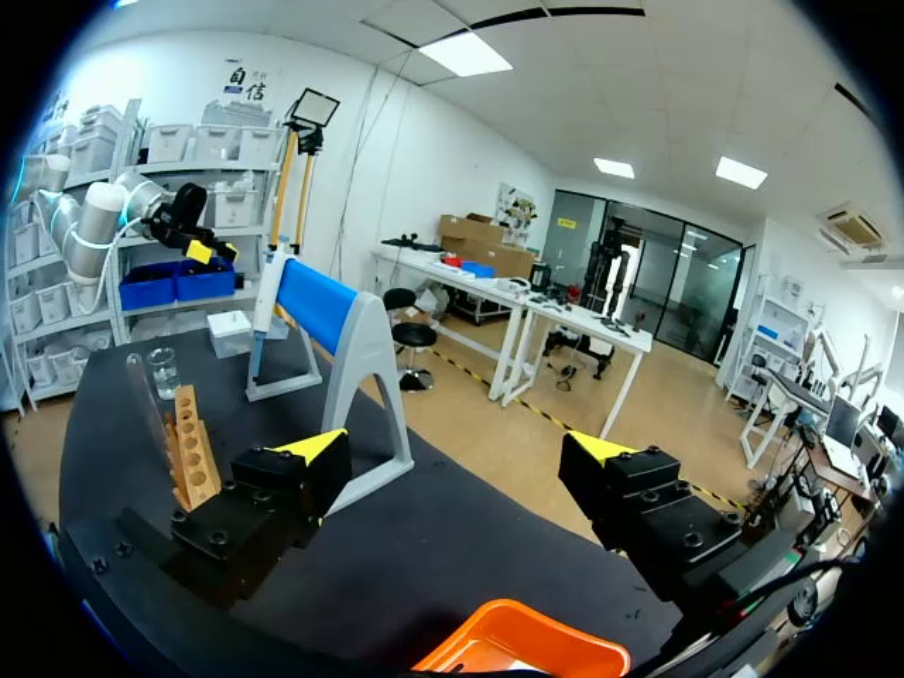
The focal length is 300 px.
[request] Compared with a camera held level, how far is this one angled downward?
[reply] 22 degrees.
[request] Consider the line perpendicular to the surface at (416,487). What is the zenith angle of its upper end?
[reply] 0 degrees.
